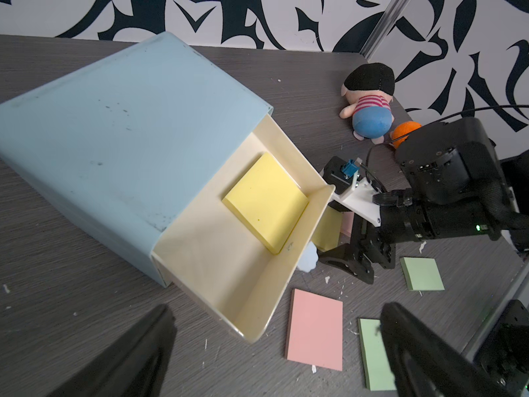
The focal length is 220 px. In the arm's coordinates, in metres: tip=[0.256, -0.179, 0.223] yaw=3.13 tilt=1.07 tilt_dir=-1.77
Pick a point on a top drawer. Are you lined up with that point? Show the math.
Top drawer: pixel (293, 247)
Going straight down, the gripper lands at: (216, 332)
Gap right in the image ~ 0.050 m
Gap up in the image ~ 0.064 m
Image right, in the arm's axes = (cos(yaw), sin(yaw)) = (cos(3.13), sin(3.13)) = (-1.000, 0.012)
Image up, in the arm's axes = (-sin(yaw), cos(yaw)) = (-0.012, -1.000)
Move = gap right * image right + gap up * image up = 0.050 * (-1.000, 0.012) + 0.064 * (-0.012, -1.000) = (-0.051, -0.063) m
Target = tip + move = (0.256, -0.179) + (-0.051, -0.063) = (0.205, -0.242) m
Length of the move = sqrt((-0.051)**2 + (-0.063)**2) = 0.081 m
Lined up (within 0.02 m)? 0.081 >= 0.02, so no
